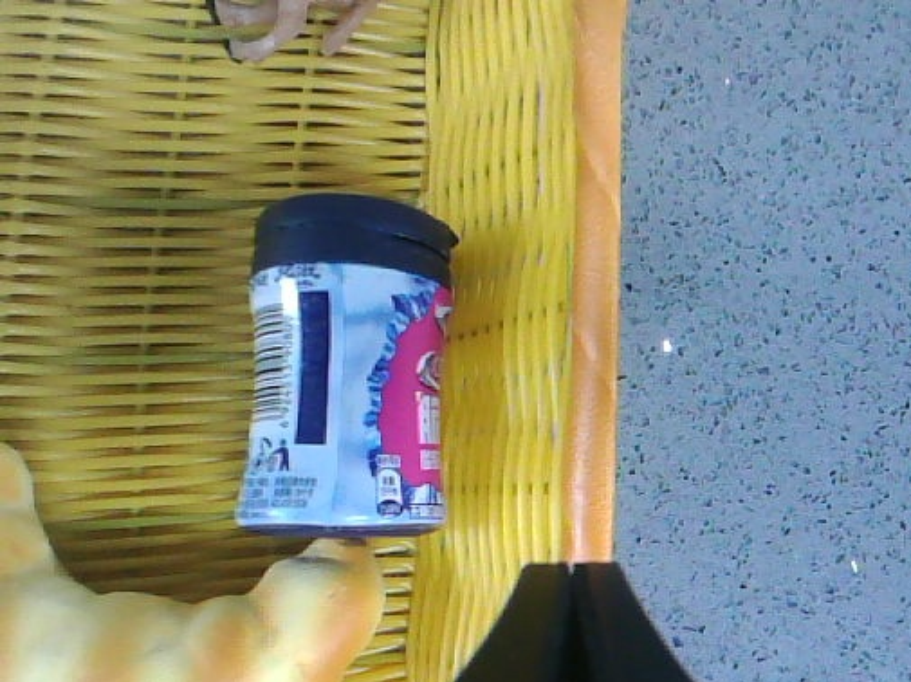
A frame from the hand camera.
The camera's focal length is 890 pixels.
Prompt: So how long's the dark-lidded can? Tell me briefly.
Response: 79 millimetres end to end.

Prompt: 58 millimetres wide hole, the dark-lidded can pass or not
Response: Yes.

